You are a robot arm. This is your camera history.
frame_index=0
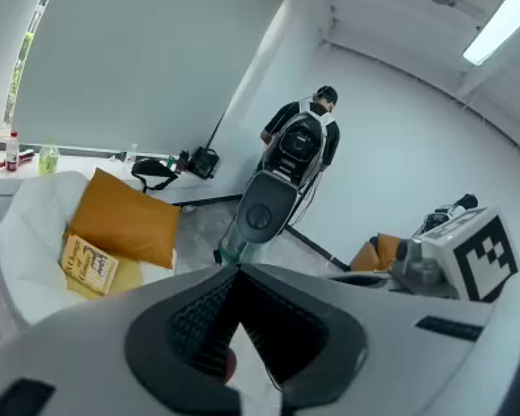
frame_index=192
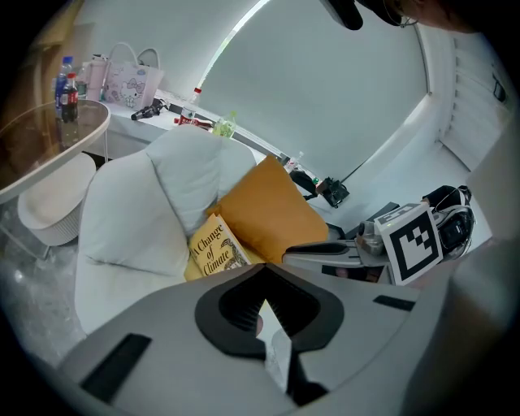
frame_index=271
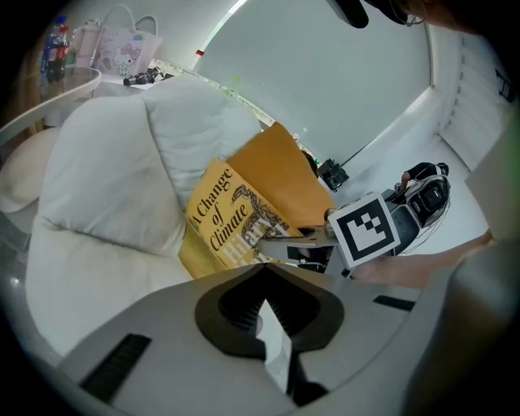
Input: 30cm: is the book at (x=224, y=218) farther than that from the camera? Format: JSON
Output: {"answer": false}
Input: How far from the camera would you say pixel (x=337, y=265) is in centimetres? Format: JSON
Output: {"answer_cm": 14}
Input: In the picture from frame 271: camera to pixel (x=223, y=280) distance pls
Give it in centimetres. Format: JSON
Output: {"answer_cm": 8}
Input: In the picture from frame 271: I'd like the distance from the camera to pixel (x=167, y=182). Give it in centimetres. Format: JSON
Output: {"answer_cm": 22}
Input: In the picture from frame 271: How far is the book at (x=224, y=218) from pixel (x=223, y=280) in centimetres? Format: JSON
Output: {"answer_cm": 16}
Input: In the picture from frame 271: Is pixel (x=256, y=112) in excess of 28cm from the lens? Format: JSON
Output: {"answer": true}
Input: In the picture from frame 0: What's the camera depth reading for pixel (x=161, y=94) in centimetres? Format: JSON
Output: {"answer_cm": 116}
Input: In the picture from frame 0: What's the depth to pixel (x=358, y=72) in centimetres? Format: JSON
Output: {"answer_cm": 208}
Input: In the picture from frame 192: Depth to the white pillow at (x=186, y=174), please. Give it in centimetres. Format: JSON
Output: {"answer_cm": 30}
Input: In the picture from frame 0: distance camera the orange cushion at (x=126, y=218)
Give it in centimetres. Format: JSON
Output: {"answer_cm": 83}
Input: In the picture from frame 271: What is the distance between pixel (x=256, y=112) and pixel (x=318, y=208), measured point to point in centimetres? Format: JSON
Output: {"answer_cm": 71}
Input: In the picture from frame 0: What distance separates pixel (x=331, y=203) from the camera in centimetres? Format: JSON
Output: {"answer_cm": 254}
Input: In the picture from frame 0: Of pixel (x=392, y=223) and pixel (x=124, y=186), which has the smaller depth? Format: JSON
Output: {"answer": "pixel (x=124, y=186)"}
